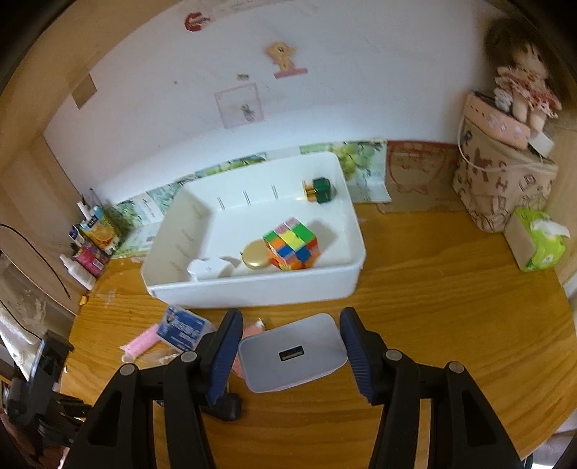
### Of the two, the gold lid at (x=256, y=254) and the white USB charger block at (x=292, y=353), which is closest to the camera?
the white USB charger block

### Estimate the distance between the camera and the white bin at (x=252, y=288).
256 millimetres

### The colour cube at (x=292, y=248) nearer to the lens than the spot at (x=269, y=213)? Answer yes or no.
yes

